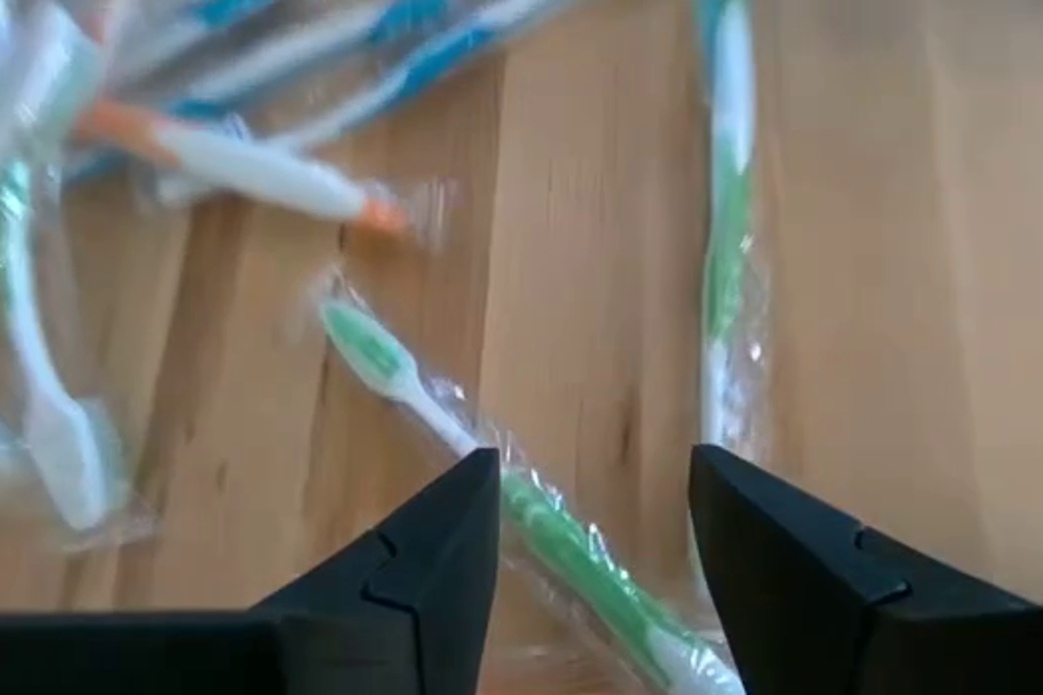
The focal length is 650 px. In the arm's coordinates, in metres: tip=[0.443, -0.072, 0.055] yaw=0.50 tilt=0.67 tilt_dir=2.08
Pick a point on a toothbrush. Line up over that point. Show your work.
Toothbrush: pixel (671, 654)
Going straight down, the gripper lands at: (586, 503)
Error right in the image ≈ 0.020 m
Error up in the image ≈ -0.036 m
Image right, in the arm's axes = (cos(yaw), sin(yaw)) = (cos(0.50), sin(0.50)) = (0.878, 0.479)
Image up, in the arm's axes = (-sin(yaw), cos(yaw)) = (-0.479, 0.878)
Move = error right * image right + error up * image up = 0.020 * (0.878, 0.479) + (-0.036) * (-0.479, 0.878) = (0.035, -0.022) m
Target = tip + move = (0.443, -0.072) + (0.035, -0.022) = (0.478, -0.094) m
Distance to move = sqrt(0.035^2 + (-0.022)^2) = 0.041 m
Lined up already (within 0.02 m)? 0.041 >= 0.02, so no
